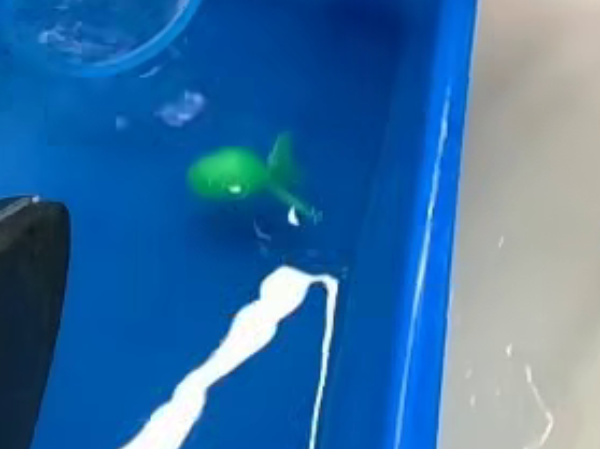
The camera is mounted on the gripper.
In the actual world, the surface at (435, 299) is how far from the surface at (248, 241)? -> Around 7.5 cm.
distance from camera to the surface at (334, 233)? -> 23.0 cm.
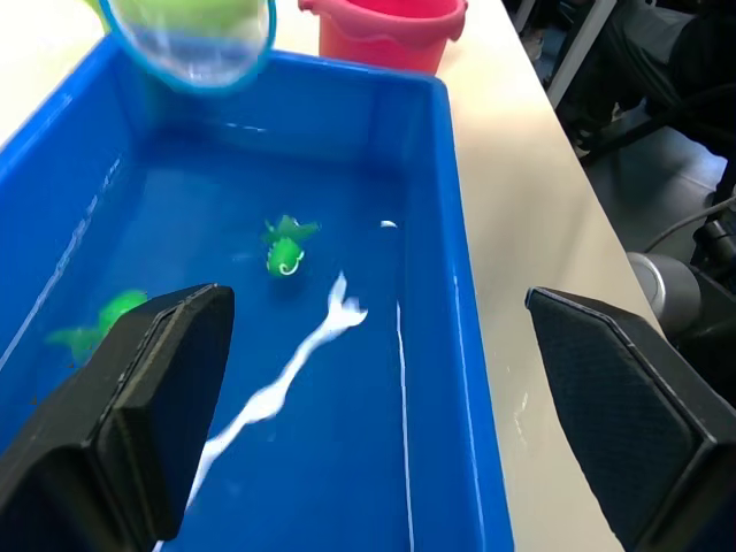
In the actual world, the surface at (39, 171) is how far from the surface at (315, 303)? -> Around 12.1 cm.
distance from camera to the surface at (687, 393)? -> 5.9 cm.
